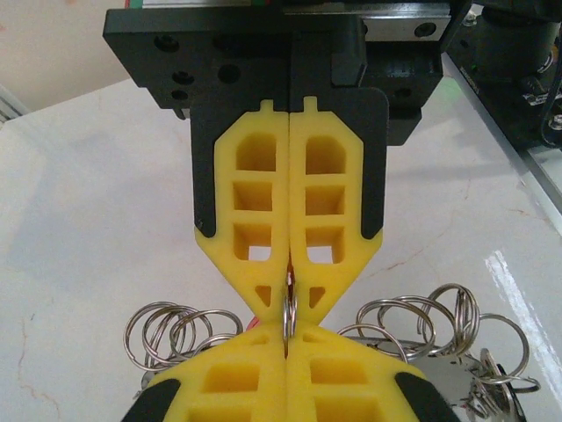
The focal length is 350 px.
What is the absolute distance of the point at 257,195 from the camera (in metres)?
0.101

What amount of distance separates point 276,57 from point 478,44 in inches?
12.48

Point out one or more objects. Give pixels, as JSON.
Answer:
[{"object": "keyring", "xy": [488, 379]}]

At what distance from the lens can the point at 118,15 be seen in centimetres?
9.3

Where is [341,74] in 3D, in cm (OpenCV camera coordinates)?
(1.6, -3.6, 9.2)

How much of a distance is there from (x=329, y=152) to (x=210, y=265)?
249 mm

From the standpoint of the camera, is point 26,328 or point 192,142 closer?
point 192,142

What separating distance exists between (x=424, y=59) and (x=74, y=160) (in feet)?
1.686

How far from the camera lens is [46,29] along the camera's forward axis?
573mm

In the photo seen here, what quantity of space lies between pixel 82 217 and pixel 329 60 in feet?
1.361

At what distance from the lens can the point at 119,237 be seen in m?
0.378

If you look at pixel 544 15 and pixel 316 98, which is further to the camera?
pixel 544 15

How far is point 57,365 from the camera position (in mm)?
310

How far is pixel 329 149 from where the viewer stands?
0.098 metres

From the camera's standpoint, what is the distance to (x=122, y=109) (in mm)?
534

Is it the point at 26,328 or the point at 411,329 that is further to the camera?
the point at 26,328

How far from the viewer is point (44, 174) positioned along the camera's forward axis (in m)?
0.495

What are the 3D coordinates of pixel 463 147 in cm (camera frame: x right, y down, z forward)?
(16.8, -5.8, 31.6)
